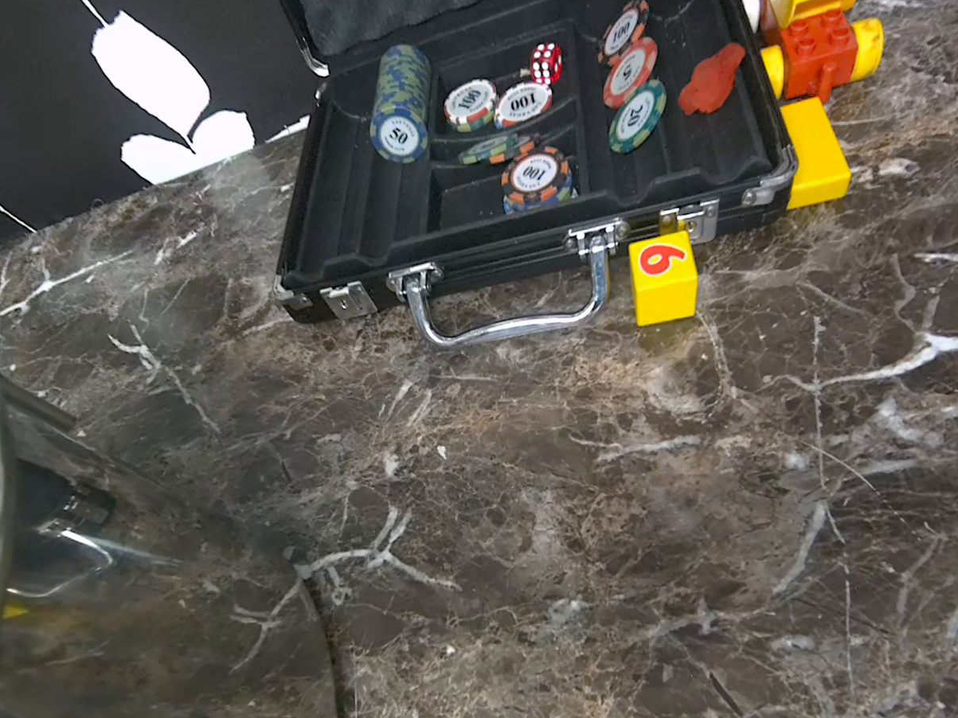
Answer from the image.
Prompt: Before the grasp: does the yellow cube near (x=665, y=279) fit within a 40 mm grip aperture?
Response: yep

